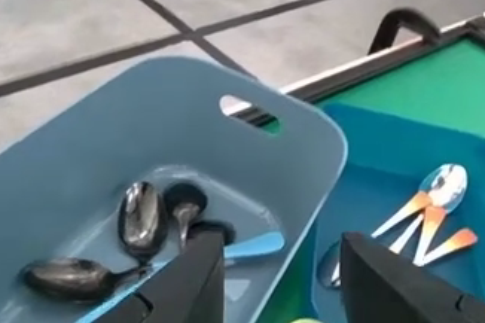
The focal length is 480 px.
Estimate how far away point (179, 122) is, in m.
0.422
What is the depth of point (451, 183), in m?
0.473
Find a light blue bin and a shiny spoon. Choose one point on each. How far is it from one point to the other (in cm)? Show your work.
Light blue bin: at (27, 210), depth ~ 32.8 cm
Shiny spoon: at (70, 279), depth ~ 34.2 cm
Difference across the image ~ 5.6 cm
Depth difference = 34.2 - 32.8 = 1.4 cm
Total distance = sqrt(difference across the image**2 + depth difference**2) = sqrt(5.6**2 + 1.4**2) = 5.8 cm
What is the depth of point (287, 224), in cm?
42.4
